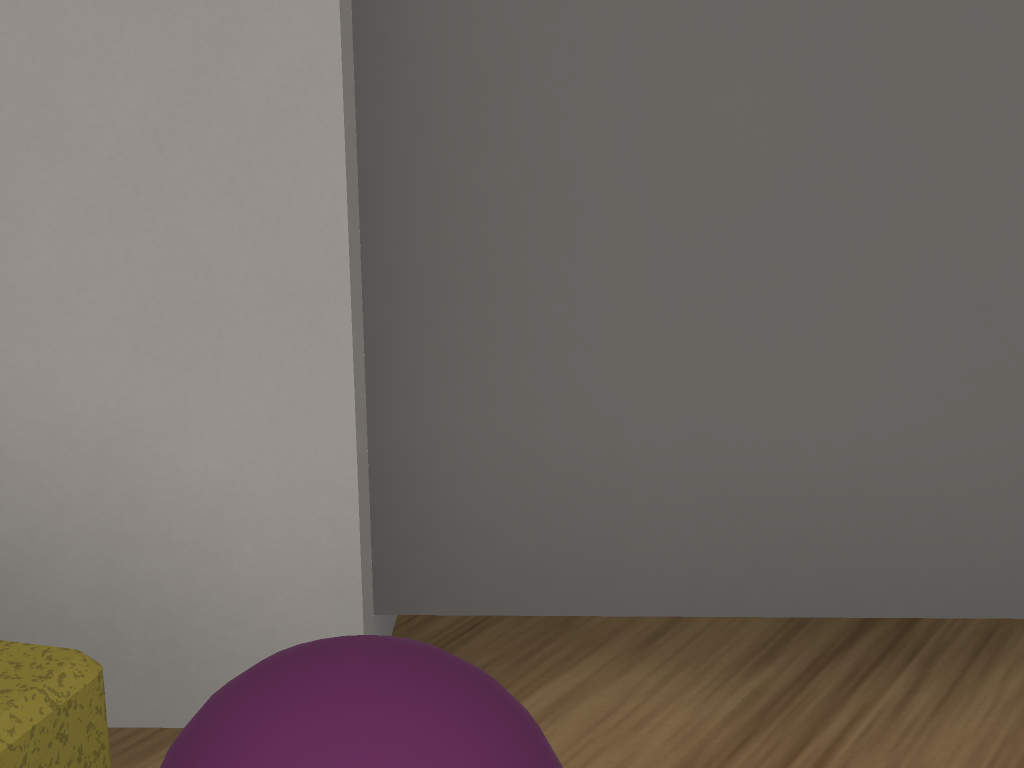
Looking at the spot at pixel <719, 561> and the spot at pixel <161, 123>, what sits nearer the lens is the spot at pixel <161, 123>.
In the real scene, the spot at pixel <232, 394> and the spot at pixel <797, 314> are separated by 0.08 metres, point to point.
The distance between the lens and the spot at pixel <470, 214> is 0.19 metres.
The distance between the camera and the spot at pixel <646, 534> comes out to 0.20 metres.
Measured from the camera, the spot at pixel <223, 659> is 0.19 metres away.
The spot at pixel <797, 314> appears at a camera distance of 0.20 metres.
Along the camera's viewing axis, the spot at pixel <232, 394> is 0.18 metres out.
